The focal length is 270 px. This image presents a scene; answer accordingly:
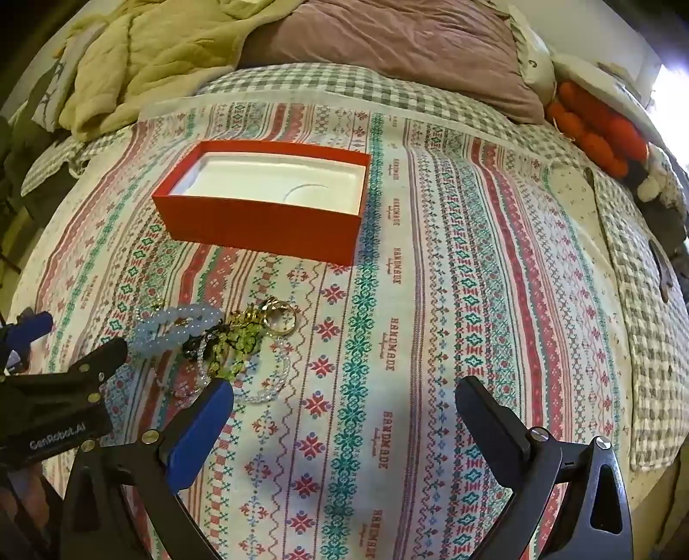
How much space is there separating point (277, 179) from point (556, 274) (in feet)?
1.047

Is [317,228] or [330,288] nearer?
[317,228]

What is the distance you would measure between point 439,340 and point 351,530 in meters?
0.153

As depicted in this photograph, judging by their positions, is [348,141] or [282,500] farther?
[348,141]

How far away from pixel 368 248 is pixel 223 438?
0.191 meters

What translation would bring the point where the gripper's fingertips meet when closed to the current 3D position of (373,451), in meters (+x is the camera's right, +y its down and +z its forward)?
(0.017, 0.061, 0.024)

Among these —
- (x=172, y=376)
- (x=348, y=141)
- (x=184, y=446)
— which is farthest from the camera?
(x=348, y=141)

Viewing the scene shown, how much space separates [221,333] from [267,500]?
117 mm

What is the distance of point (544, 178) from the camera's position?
0.330 m

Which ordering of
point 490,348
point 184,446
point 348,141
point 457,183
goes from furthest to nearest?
1. point 348,141
2. point 457,183
3. point 490,348
4. point 184,446

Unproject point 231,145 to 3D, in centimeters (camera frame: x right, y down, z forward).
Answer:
(-11.4, -15.5, 21.2)

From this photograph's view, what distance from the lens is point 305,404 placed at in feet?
0.537

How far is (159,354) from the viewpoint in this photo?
16.4 centimetres

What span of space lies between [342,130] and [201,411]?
38.7 cm

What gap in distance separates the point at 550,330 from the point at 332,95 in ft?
1.391

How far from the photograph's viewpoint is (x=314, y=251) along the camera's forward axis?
20.7cm

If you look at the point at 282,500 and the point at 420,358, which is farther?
the point at 420,358

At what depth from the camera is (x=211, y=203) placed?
0.555 ft

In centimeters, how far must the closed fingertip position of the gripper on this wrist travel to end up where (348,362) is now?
5.2

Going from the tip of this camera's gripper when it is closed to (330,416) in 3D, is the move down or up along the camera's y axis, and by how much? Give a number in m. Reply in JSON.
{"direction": "down", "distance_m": 0.038}

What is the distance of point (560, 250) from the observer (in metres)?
0.259

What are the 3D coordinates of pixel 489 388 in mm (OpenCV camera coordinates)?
(110, 66, 174)

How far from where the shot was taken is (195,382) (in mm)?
159

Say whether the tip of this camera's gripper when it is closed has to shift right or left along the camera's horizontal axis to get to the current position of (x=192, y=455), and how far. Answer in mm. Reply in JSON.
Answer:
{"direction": "left", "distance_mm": 50}

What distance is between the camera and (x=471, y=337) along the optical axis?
19.3cm

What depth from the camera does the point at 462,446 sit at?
154 millimetres

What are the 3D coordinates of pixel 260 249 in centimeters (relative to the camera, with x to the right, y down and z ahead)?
(-7.2, -4.5, 21.3)
